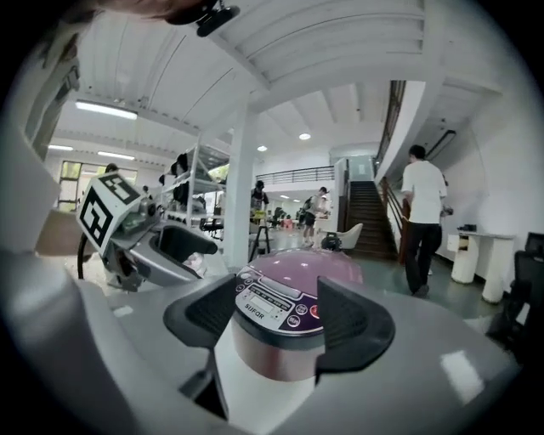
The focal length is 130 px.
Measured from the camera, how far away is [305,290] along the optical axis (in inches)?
7.07

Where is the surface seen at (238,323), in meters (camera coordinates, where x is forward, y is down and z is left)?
(0.151, 0.162, 0.055)

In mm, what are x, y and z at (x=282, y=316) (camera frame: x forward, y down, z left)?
(140, 134, -9)

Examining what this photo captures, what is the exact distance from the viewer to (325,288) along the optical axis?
7.2cm

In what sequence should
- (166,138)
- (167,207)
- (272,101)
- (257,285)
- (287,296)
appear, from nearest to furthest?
(287,296) < (257,285) < (272,101) < (167,207) < (166,138)

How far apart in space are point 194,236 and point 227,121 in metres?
2.339

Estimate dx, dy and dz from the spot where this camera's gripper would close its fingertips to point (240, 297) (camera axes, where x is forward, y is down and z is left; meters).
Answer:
(0.072, 0.080, 0.050)

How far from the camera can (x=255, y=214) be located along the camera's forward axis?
2.663 m

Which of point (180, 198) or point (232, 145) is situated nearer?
point (180, 198)

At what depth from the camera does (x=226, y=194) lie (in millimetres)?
1527

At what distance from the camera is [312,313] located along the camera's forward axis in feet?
0.457

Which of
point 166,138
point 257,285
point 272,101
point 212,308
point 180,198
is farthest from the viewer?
point 166,138

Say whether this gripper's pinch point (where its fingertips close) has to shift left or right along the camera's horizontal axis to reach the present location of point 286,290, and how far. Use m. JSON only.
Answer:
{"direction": "right", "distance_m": 0.024}

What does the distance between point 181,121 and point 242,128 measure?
5.714ft

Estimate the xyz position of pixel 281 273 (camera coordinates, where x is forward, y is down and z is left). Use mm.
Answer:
(225, 112, -11)

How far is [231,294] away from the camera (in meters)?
0.081

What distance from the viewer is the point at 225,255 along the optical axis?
1.528m

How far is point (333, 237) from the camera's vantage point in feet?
3.849

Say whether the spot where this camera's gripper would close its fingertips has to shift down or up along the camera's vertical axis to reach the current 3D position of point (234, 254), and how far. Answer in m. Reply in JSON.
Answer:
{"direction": "down", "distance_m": 0.434}

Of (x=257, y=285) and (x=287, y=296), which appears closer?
(x=287, y=296)

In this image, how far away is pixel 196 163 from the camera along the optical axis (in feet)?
4.040

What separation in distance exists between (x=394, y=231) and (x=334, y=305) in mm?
3846

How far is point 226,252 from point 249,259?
0.339 meters

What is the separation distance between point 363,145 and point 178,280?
6.825 metres

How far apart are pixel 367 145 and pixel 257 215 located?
5733 millimetres

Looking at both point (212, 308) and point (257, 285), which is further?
point (257, 285)

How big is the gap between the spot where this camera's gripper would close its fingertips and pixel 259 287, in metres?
0.116
